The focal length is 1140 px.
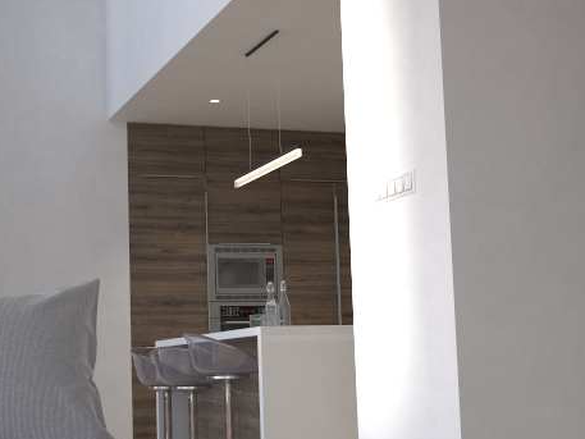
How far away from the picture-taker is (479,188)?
374 cm

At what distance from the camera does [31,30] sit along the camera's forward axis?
814cm

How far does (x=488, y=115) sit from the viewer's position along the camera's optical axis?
3.79 metres

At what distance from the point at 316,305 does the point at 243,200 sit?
38.6 inches

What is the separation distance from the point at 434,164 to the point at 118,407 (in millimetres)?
4802

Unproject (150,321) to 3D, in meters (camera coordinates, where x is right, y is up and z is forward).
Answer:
(-1.03, -0.74, 8.18)

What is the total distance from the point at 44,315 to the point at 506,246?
6.07 feet

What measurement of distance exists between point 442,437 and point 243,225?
16.3ft

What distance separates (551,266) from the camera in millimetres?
3804

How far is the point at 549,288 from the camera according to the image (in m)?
3.79

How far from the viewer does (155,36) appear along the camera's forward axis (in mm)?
7053

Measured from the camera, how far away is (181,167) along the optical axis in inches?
332

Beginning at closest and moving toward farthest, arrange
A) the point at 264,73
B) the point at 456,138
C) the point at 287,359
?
the point at 456,138 → the point at 287,359 → the point at 264,73

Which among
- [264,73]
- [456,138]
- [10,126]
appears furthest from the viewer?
[10,126]

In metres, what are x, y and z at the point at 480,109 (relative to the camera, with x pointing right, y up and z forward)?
(0.62, 0.36, 3.78)

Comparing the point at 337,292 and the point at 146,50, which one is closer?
the point at 146,50

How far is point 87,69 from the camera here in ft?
27.1

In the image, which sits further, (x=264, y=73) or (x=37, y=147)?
(x=37, y=147)

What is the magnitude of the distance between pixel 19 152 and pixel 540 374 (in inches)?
203

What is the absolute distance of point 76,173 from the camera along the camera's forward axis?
8.13 meters

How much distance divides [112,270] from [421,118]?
465 centimetres

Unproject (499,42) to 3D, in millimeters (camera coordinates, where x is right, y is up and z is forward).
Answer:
(692, 590, 3849)

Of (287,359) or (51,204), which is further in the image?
(51,204)
